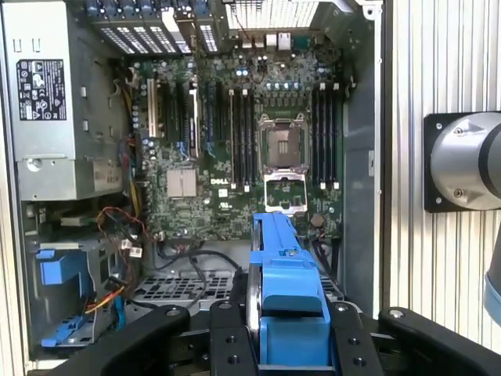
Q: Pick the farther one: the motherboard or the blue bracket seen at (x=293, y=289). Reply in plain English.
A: The motherboard lies farther out.
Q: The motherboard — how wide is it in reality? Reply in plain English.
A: Probably around 31.7 cm.
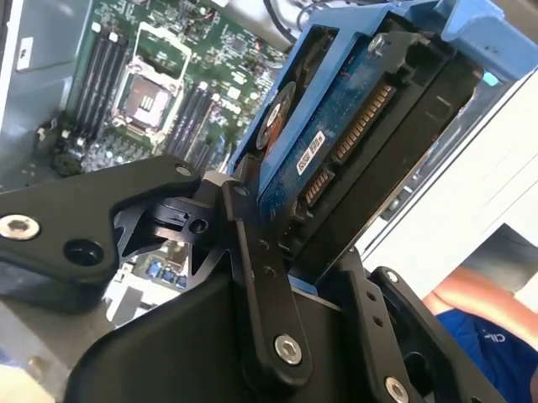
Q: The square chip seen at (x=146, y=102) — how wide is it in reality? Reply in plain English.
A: Probably around 5.3 cm.
